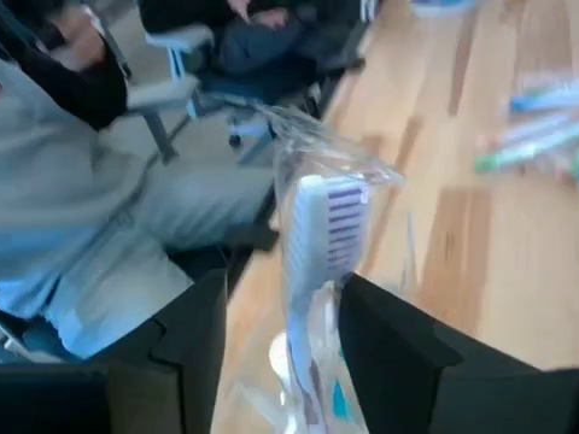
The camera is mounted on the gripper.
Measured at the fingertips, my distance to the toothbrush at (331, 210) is 29 millimeters.
